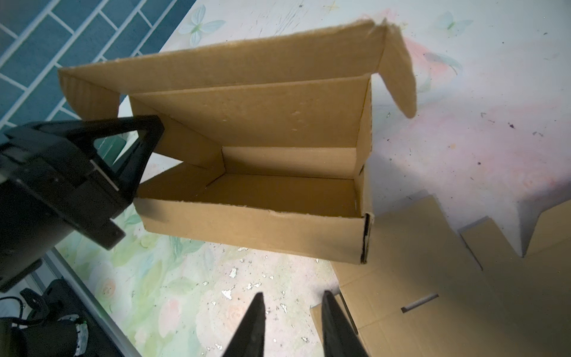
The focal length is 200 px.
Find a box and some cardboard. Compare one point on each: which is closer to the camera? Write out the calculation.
Box: at (262, 106), depth ≈ 15.6 cm
Cardboard: at (500, 309), depth ≈ 19.5 cm
Comparison: 15.6 < 19.5
Answer: box
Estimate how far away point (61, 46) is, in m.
0.372
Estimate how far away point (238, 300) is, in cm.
25.5
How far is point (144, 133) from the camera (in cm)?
18.1
